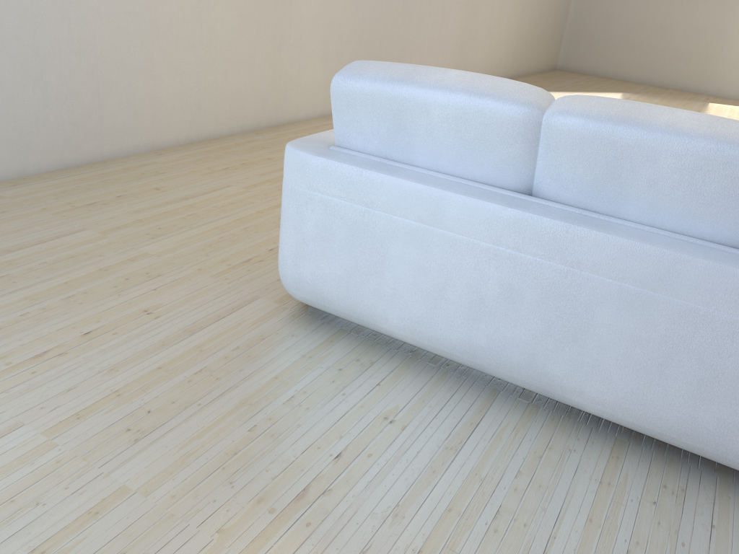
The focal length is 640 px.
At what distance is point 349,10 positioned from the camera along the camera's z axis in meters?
5.13

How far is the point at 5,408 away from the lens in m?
1.58

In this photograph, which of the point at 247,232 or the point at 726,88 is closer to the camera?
the point at 247,232

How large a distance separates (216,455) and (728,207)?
1.34 meters

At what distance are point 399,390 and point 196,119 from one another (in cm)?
280

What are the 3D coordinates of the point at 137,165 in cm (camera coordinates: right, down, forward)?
(-127, -61, 349)

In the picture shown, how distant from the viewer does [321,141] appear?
205cm

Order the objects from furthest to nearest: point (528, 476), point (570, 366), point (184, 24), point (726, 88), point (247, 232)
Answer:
1. point (726, 88)
2. point (184, 24)
3. point (247, 232)
4. point (570, 366)
5. point (528, 476)

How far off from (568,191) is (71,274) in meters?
1.69

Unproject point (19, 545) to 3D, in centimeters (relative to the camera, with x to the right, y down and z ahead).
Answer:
(-67, 52, 123)

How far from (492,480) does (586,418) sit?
1.42ft

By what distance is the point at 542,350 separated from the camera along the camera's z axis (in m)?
1.73

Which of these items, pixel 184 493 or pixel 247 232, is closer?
pixel 184 493

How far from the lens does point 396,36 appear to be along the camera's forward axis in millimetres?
5930

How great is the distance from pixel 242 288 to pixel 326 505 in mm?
1070

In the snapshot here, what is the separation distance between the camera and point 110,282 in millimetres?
2240

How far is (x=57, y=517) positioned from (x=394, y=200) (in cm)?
112

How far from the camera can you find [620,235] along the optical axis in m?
1.55

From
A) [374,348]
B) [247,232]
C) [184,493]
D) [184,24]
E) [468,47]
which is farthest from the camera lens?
[468,47]

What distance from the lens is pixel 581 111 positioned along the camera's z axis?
1.58 metres

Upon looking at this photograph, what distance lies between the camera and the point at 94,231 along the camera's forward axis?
8.61 ft

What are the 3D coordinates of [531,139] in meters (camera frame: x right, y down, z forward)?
(0.42, -0.36, 1.67)

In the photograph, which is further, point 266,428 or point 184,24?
point 184,24
